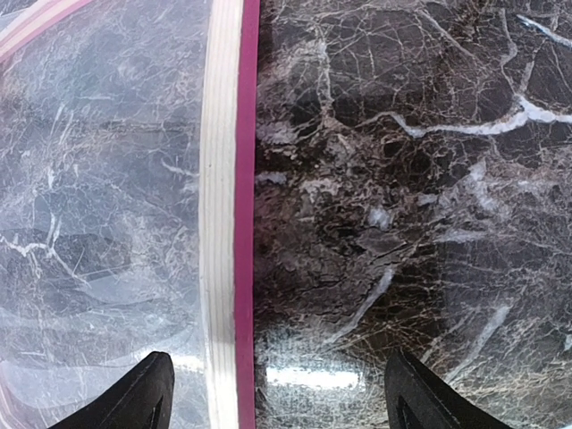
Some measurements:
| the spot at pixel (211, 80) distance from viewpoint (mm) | 126 |
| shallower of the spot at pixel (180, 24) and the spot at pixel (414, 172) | spot at pixel (414, 172) |
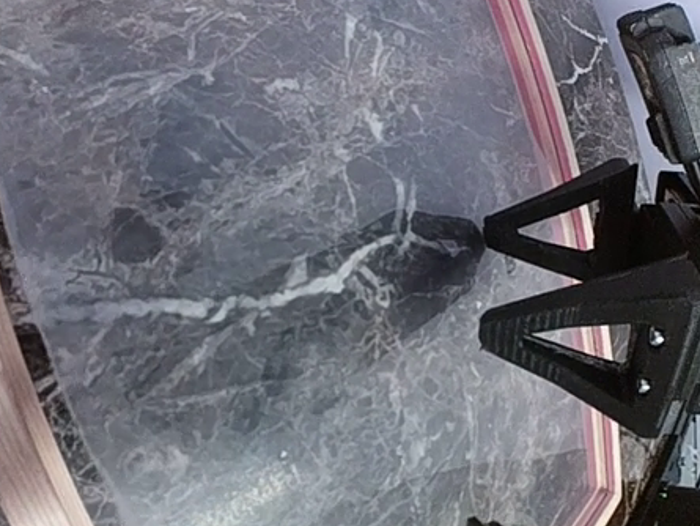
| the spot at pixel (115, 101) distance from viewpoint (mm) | 145 |
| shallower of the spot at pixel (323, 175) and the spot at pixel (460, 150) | spot at pixel (323, 175) |
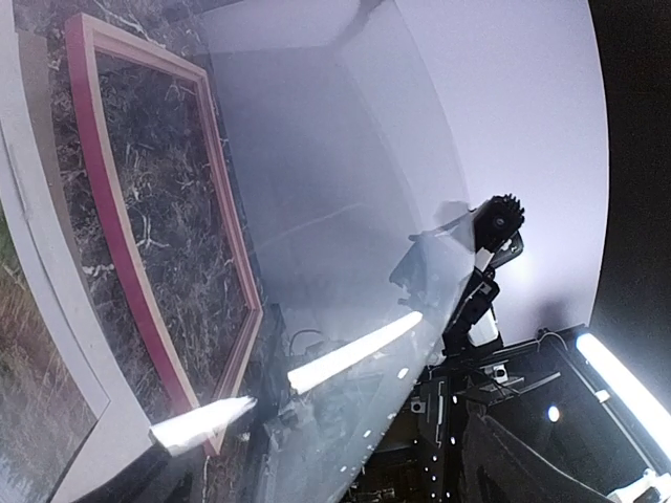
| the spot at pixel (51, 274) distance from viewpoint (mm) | 180 |
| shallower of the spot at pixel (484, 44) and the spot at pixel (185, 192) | spot at pixel (185, 192) |
